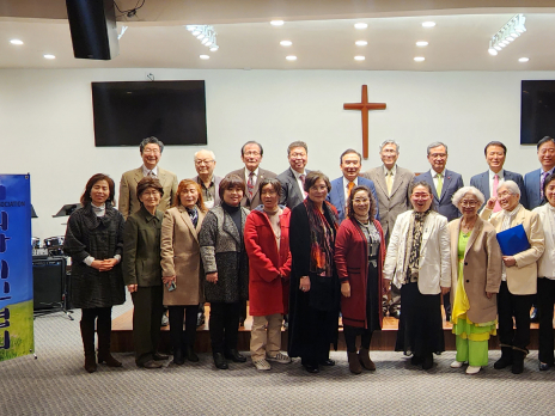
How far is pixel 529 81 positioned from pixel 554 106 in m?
0.56

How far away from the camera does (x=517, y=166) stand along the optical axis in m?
7.82

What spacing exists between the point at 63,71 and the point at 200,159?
4600 millimetres

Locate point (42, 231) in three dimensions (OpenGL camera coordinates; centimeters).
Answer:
(-363, -36, -810)

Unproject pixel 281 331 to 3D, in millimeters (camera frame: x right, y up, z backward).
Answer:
(37, -1036, -4245)

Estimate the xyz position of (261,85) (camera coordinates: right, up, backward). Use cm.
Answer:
(-25, 191, -791)

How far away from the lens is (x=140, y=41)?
6260 millimetres

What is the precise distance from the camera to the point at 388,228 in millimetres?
4504

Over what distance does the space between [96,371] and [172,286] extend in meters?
0.88

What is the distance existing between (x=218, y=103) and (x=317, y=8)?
364 centimetres

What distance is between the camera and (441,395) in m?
3.29

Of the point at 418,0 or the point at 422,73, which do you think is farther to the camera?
the point at 422,73

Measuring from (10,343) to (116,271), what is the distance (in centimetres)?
109

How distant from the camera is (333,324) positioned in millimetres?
3791

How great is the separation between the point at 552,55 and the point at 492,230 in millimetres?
4468

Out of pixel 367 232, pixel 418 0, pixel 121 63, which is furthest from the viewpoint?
pixel 121 63

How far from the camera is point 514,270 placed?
354cm

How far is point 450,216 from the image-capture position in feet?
14.7

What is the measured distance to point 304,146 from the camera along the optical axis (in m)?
4.45

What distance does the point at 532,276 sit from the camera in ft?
11.6

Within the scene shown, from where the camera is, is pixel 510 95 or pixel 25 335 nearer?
pixel 25 335

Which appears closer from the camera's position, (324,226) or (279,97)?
(324,226)

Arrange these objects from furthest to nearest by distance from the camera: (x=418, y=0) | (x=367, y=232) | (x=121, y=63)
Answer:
(x=121, y=63)
(x=418, y=0)
(x=367, y=232)
